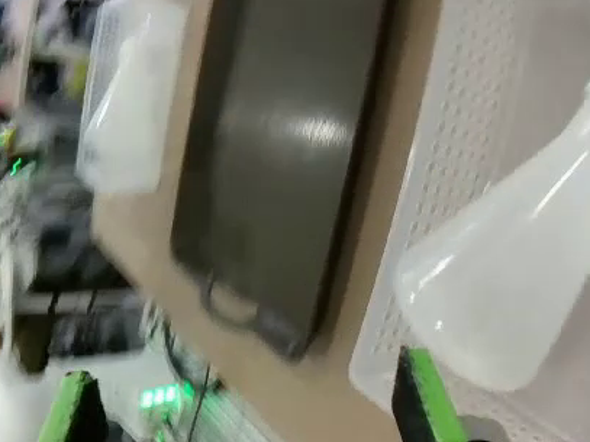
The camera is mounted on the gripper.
1. The surface at x=368, y=138 vs the surface at x=537, y=287, which is nearer the lens?
the surface at x=537, y=287
2. how far is the surface at x=537, y=287 from the surface at x=368, y=138 in real life
No need to be exact. Spell it out.
twenty-one centimetres
3. Estimate, in the real 3D scene, the distance from the surface at x=67, y=297 to the surface at x=490, y=281. No need to be exact. Spell it out.
two hundred ninety-two centimetres
4. What is the Euclidean distance between the surface at x=190, y=93 and the surface at x=158, y=122? No need to be exact. Spell it out.
seven centimetres
5. Estimate the camera's range to the surface at x=67, y=297. No need to be exact. Spell it out.
two hundred eighty centimetres
6. depth of the surface at x=490, y=281
No need to be exact. Spell it out.
twenty-seven centimetres
7. Looking at this photo, what's the depth of the surface at x=190, y=93? No need to be exact. Spell it out.
sixty-eight centimetres
8. Estimate the distance between the camera and the surface at x=158, y=122. No need to be exact. Spell it out.
seventy-two centimetres
